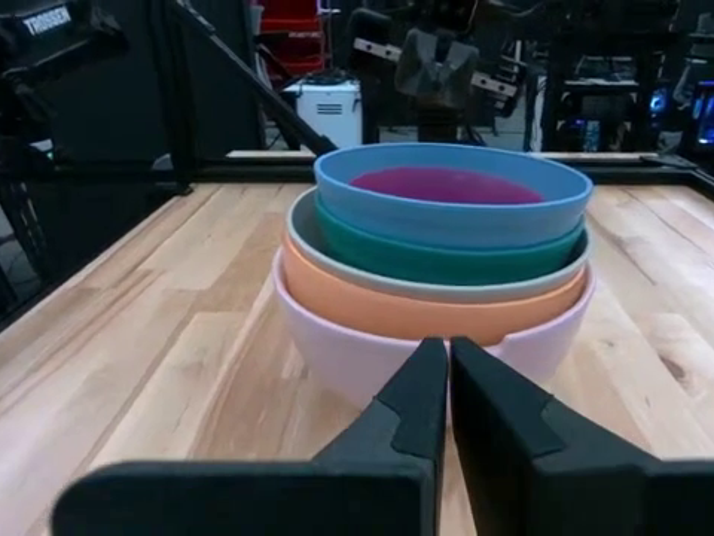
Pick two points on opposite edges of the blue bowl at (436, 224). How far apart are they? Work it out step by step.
Real span ≈ 12.7 cm
Edges: (319, 188), (585, 204)
Span in pixels = √((585 − 319)² + (204 − 188)²) = 266 px
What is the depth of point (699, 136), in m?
3.368
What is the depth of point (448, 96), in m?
0.478
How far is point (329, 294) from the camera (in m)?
0.222
